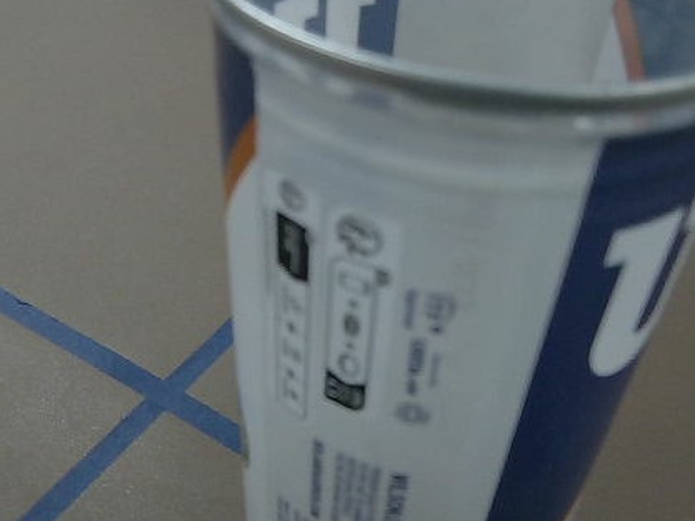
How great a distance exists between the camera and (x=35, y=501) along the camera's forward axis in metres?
0.269

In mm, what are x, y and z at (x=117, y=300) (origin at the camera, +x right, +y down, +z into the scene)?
(-101, 17, 340)

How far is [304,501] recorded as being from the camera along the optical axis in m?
0.138

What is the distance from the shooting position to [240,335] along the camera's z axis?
0.132 metres

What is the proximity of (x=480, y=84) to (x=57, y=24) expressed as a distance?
521 millimetres

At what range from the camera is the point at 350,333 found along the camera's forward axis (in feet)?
0.339

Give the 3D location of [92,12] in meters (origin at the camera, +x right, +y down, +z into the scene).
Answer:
(-0.182, -0.177, 0.543)

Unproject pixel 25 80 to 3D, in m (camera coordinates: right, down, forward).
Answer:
(-0.198, -0.111, 0.470)

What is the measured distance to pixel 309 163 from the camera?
0.089m

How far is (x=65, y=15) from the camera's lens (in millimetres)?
536

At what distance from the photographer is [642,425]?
11.98 inches

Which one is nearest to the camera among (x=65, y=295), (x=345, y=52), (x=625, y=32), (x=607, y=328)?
(x=345, y=52)

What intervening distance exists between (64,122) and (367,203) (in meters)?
0.394

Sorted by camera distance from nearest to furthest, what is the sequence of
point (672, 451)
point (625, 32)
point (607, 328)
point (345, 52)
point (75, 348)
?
point (345, 52), point (607, 328), point (625, 32), point (672, 451), point (75, 348)

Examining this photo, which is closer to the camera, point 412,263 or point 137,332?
point 412,263

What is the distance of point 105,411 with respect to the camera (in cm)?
29.7

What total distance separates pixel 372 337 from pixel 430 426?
0.062ft

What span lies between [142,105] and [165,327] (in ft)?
0.591

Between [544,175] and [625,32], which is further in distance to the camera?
[625,32]

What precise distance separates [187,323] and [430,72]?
0.271 metres

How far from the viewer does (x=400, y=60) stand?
146mm

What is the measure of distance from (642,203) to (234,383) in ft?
0.797

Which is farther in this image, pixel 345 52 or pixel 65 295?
pixel 65 295
